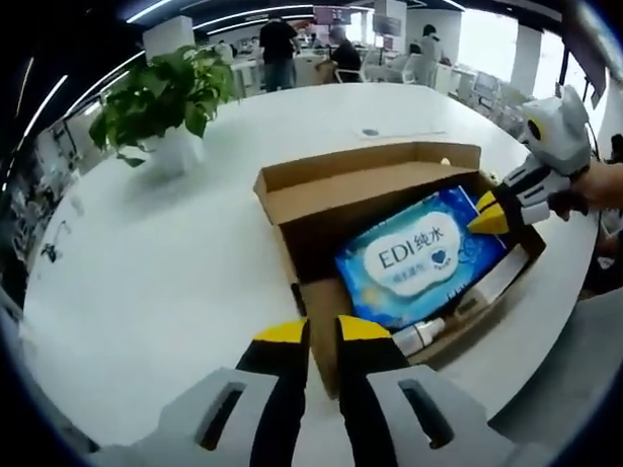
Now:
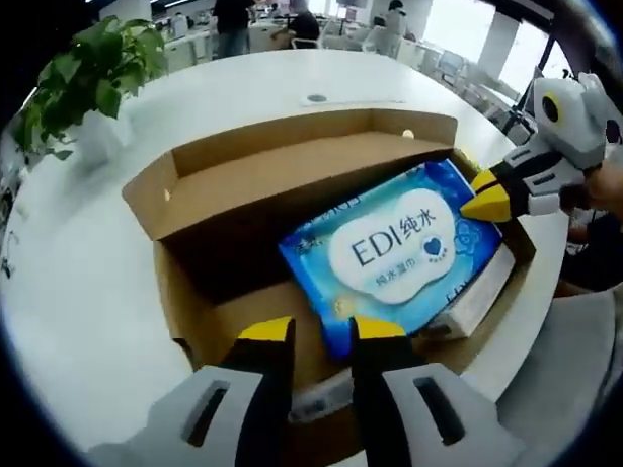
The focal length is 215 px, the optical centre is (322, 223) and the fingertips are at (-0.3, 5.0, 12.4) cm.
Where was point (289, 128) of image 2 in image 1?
[352, 157]
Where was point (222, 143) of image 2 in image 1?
[300, 167]
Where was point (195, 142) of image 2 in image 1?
[279, 165]
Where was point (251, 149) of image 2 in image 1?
[323, 173]
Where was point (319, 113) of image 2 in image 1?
[375, 147]
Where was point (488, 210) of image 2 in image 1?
[489, 225]
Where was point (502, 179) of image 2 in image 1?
[500, 198]
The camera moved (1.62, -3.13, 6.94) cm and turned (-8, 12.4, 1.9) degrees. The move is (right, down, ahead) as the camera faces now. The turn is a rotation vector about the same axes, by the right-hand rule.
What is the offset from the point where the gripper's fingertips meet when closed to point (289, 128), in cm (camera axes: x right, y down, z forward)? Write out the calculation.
Same point in image 1: (352, 157)
Lens distortion: too large to triangulate
Depth by eye ~ 25.9 cm
Right of the camera ~ -4.4 cm
Down from the camera ~ -12.4 cm
From the fingertips = (right, down, depth) - fingertips = (-4.4, -12.4, 25.9) - (-0.3, 5.0, 12.4) = (-4.1, -17.4, 13.5) cm
Between the fingers? no
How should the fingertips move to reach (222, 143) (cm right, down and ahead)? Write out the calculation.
Same point in image 1: (300, 167)
Lens distortion: too large to triangulate
Depth by eye ~ 22.6 cm
Right of the camera ~ -12.1 cm
Down from the camera ~ -9.6 cm
From the fingertips = (right, down, depth) - fingertips = (-12.1, -9.6, 22.6) - (-0.3, 5.0, 12.4) = (-11.8, -14.6, 10.2) cm
Between the fingers? no
